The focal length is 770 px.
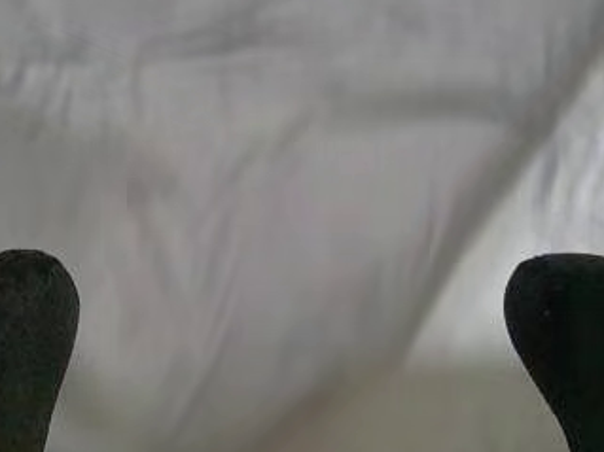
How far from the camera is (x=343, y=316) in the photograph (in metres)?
0.327

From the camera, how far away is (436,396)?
0.376 m

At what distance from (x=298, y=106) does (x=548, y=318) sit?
0.277 metres

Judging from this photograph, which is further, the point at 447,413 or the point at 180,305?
the point at 447,413

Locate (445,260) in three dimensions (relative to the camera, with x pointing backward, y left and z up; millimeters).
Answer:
(-353, -65, -16)

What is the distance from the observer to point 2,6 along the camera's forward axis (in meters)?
0.441

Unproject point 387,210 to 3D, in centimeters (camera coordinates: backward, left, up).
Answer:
(-33.9, -3.7, 0.6)

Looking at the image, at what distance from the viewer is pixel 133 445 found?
12.32 inches

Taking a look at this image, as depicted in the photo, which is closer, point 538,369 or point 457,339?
point 538,369

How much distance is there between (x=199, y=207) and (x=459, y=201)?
0.380ft

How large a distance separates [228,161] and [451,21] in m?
0.135

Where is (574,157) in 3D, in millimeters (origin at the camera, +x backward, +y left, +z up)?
(-392, -135, 34)

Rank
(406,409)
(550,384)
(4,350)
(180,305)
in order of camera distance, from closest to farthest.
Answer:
(4,350)
(550,384)
(180,305)
(406,409)

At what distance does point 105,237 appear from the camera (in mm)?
331

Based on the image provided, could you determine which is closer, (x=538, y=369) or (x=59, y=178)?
(x=538, y=369)

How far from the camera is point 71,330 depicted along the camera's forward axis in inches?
4.06

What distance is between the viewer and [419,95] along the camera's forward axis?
36.3 cm

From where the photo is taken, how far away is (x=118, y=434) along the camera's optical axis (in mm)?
311

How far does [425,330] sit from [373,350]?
0.104 ft

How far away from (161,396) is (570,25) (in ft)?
0.870

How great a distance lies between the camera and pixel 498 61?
1.218 feet

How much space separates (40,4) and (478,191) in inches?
10.76

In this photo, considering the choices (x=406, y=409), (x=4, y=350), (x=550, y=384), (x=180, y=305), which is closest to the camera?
(x=4, y=350)
